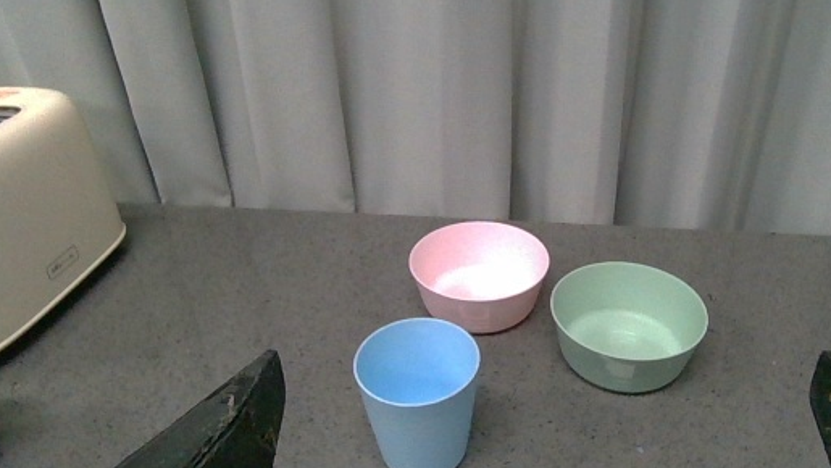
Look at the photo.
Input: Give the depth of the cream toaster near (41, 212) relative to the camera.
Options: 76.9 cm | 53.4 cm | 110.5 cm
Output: 53.4 cm
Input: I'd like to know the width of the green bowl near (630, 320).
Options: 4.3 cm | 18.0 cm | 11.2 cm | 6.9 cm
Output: 11.2 cm
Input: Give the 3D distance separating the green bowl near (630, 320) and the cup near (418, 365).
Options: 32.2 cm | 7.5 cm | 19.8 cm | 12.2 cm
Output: 19.8 cm
